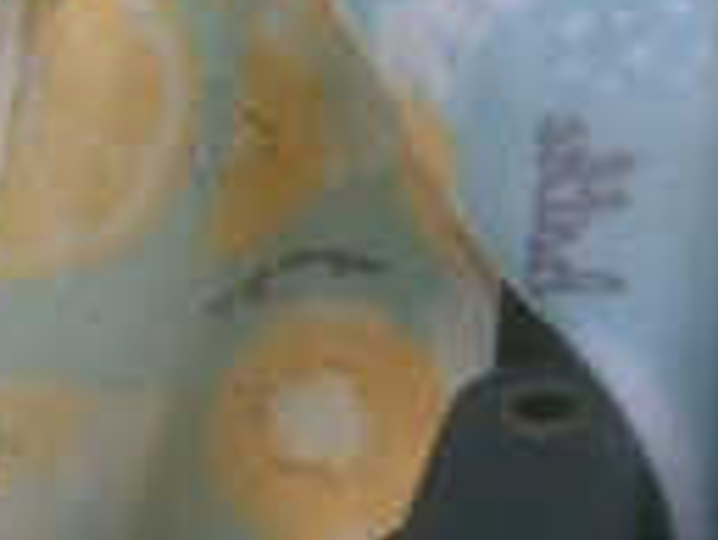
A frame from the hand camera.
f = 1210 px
Prompt: I need the actual distance from the surface at x=687, y=409 to the surface at x=709, y=136, not the on-screen one.
Response: 2.3 centimeters

Prompt: What's the camera depth reading for the surface at x=637, y=297?
Response: 8.0 centimeters

Prompt: What's the straight distance from the surface at x=548, y=186 over to the surface at x=692, y=398?
Response: 1.9 centimeters

